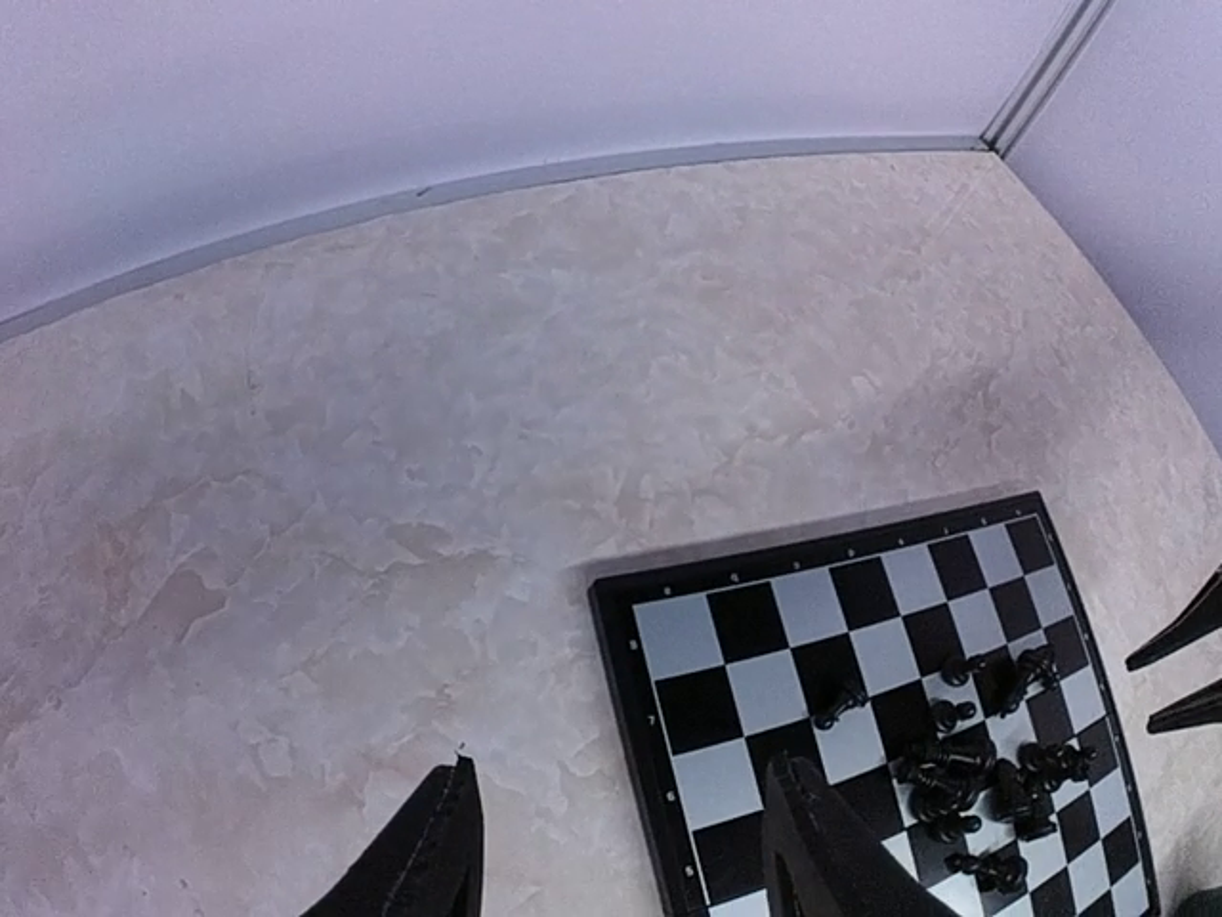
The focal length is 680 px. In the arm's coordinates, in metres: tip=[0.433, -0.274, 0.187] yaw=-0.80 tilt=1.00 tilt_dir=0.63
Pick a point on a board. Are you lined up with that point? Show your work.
Board: at (745, 669)
Spot straight below the gripper: (527, 806)
Offset right in the picture ≈ 0.089 m
Offset up in the picture ≈ 0.056 m
Picture right, in the arm's axes = (cos(yaw), sin(yaw)) = (cos(-0.80), sin(-0.80)) = (0.697, -0.717)
Picture up, in the arm's axes = (-sin(yaw), cos(yaw)) = (0.717, 0.697)
Move = offset right * picture right + offset up * picture up = 0.089 * (0.697, -0.717) + 0.056 * (0.717, 0.697) = (0.102, -0.025) m
Target = tip + move = (0.433, -0.274) + (0.102, -0.025) = (0.535, -0.299) m
Length of the move = sqrt(0.102^2 + (-0.025)^2) = 0.105 m
Lined up (within 0.02 m)? 0.105 >= 0.02, so no
